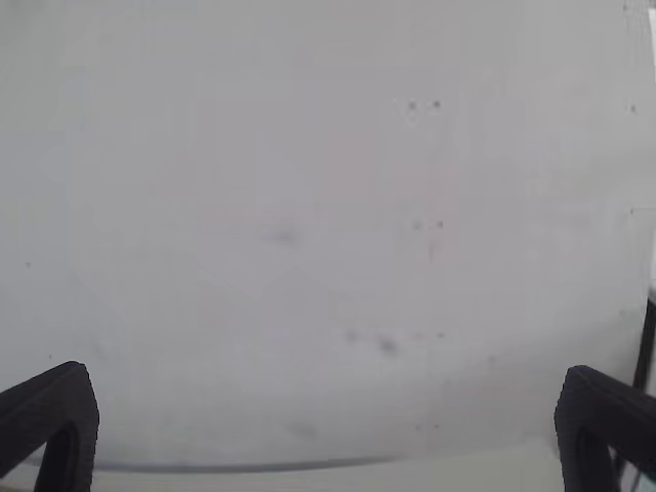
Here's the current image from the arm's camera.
What is the true 3D distance from the surface at [52, 101] to the surface at [112, 154], in cm? 7.2 cm
quick q: the surface at [162, 354] farther from cam than the surface at [112, 154]? (Y/N) Y
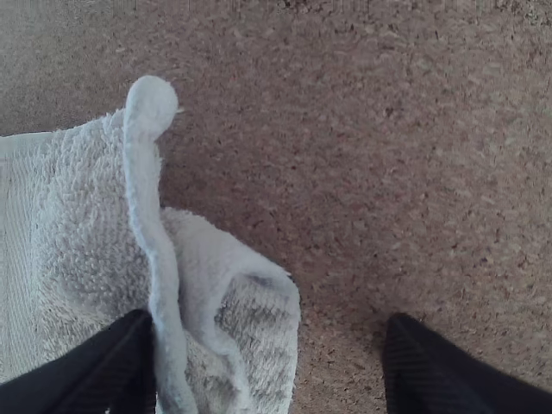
What is the true 3D distance from the surface at [46, 333] to the surface at [480, 124], in cm? 13.7 cm
quick q: the surface at [488, 175] farther from cam than the surface at [34, 116]? (Y/N) N
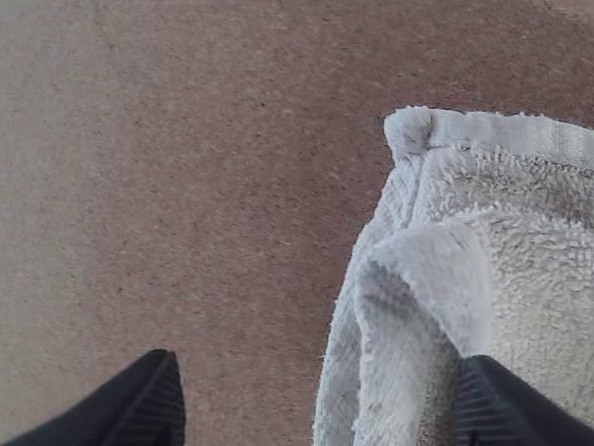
What is the true 3D distance from the surface at [270, 376] to the surface at [544, 432], in cm? 14.5 cm
quick q: the surface at [351, 33] farther from cam than the surface at [47, 431]? (Y/N) Y
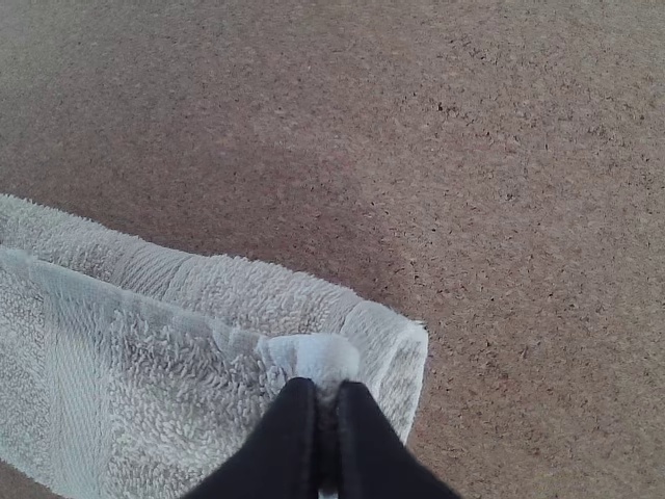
What is the true 3D distance from the surface at [72, 195] to the surface at [64, 203], in cm? 0.4 cm
